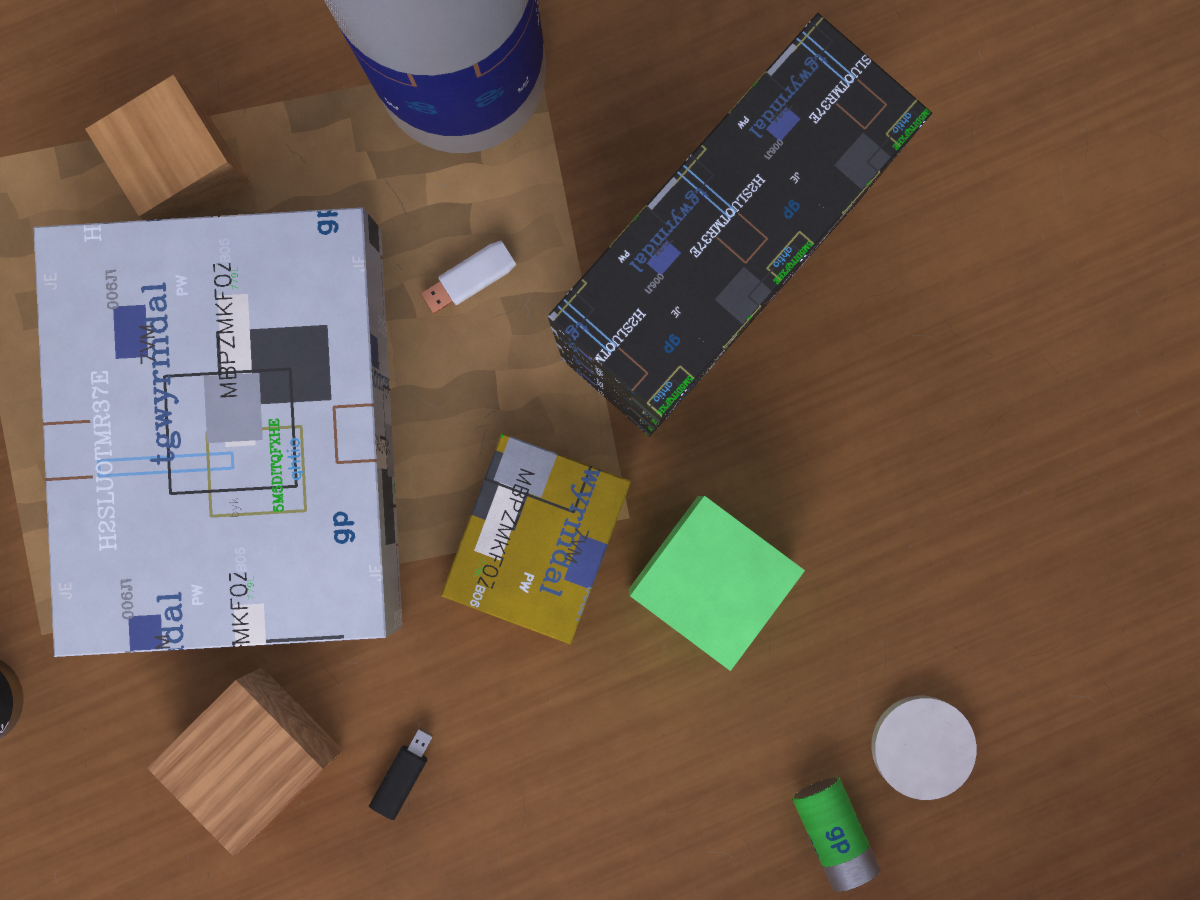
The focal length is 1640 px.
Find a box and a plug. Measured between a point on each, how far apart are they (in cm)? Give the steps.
Box: pixel (535, 538), depth ≈ 81.1 cm
Plug: pixel (401, 776), depth ≈ 82.2 cm
Gap across the image ≈ 13.7 cm
Depth gap = 82.2 − 81.1 = 1.1 cm
Total distance = √(gap across the image² + depth gap²) = √(13.7² + 1.1²) = 13.7 cm
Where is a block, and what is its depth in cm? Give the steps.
Pixel: (167, 153)
Edge pixels: (119, 184), (214, 126)
Apparent span = √((214 − 119)² + (184 − 126)²) = 111 px
True span ≈ 5.4 cm
Distance = focal length × true span / apparent span = 1640 × 5.4 / 111 = 79.8 cm
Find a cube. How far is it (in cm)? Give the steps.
Pixel: (715, 581)
Edge pixels: (663, 542), (767, 620)
Apparent span = √((767 − 663)² + (620 − 542)²) = 130 px
True span ≈ 6.1 cm
Distance = focal length × true span / apparent span = 1640 × 6.1 / 130 = 77.0 cm
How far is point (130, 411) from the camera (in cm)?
77.7
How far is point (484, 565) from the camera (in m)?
0.81
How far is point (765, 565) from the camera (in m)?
0.78
